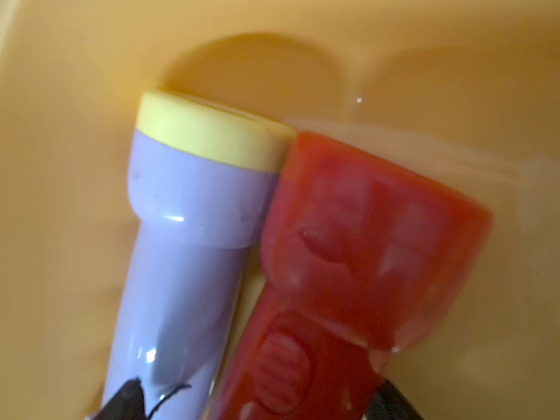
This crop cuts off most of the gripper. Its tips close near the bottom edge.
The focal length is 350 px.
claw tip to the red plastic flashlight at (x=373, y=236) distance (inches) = 2.2
